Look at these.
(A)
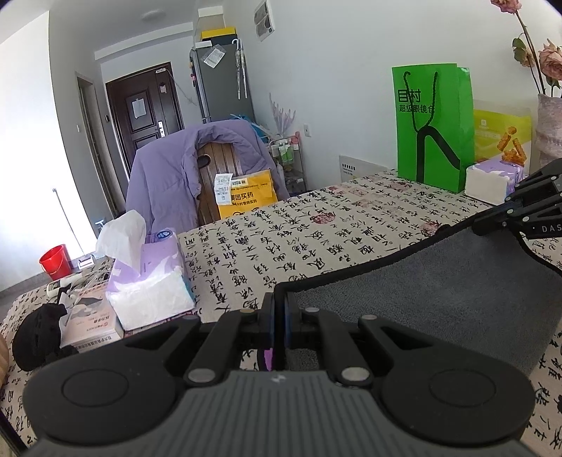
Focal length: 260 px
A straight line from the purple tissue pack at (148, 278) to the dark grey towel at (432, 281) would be 0.29 m long.
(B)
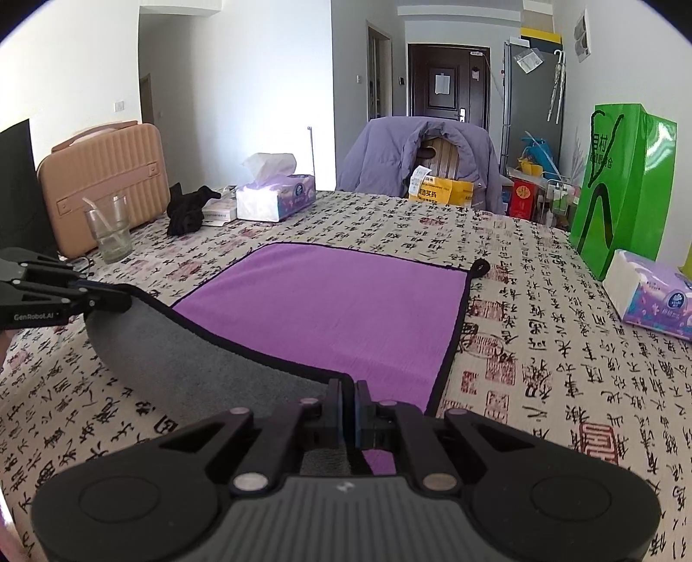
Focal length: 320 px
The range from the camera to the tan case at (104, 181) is 0.48 m.
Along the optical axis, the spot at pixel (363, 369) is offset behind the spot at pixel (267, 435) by 0.17 m.
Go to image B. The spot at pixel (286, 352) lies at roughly 0.26 m from the camera.
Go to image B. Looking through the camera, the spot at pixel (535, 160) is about 2.06 m away.
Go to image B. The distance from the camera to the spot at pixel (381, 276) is 0.37 m.
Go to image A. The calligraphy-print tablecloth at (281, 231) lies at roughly 0.45 m from the camera.
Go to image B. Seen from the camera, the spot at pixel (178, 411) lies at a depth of 0.18 m.
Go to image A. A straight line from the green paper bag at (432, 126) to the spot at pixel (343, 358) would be 0.56 m long.
